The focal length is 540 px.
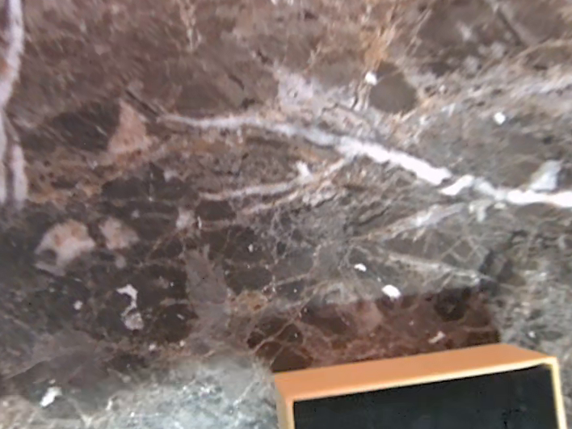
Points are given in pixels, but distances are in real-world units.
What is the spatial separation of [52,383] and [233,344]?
0.052 metres

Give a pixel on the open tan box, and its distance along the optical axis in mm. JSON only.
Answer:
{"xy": [401, 373], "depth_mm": 156}

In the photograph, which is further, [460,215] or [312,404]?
[460,215]

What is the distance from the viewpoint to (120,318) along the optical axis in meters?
0.161

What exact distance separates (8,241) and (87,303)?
2.8cm

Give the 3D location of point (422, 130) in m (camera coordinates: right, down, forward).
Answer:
(0.045, -0.027, 0.181)

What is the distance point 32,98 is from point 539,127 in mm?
165

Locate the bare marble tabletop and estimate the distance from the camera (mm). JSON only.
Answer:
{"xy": [183, 46], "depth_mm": 169}

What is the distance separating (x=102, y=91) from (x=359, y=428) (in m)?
0.119

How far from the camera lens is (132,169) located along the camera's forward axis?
0.164 meters

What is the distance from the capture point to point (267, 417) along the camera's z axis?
0.167 m

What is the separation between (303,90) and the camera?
0.174 metres

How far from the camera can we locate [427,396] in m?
0.156

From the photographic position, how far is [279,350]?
16.9 cm

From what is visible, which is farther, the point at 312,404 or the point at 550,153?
the point at 550,153

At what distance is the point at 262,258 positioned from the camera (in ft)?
0.556

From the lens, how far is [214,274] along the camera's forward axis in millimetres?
167

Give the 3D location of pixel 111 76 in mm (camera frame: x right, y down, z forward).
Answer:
(-54, -40, 164)
